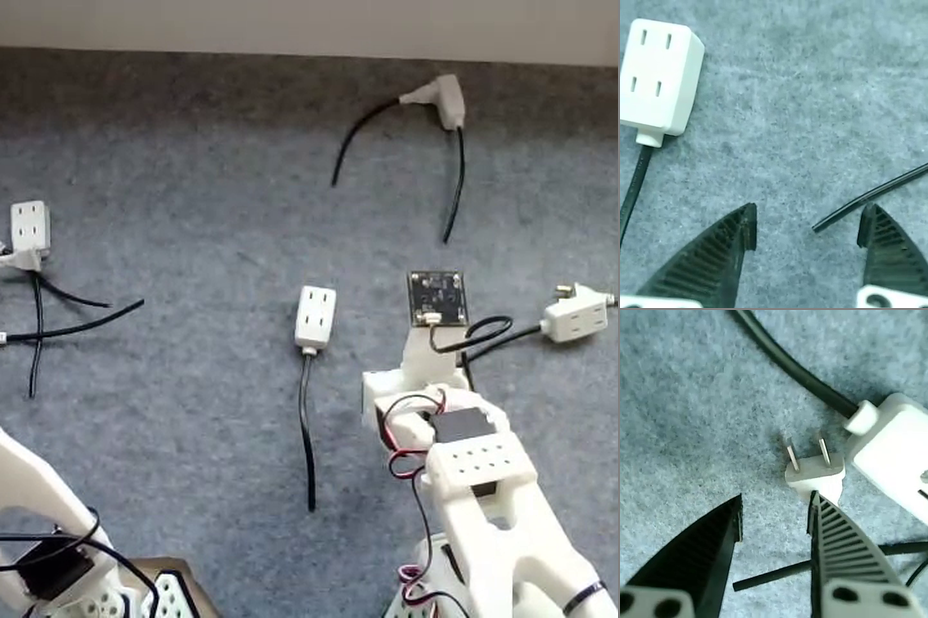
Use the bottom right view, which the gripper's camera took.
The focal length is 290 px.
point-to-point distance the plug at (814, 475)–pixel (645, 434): 74 millimetres
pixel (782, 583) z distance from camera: 173 millimetres
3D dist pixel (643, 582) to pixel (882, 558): 69 millimetres
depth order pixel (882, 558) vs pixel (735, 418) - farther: Pixel (735, 418)
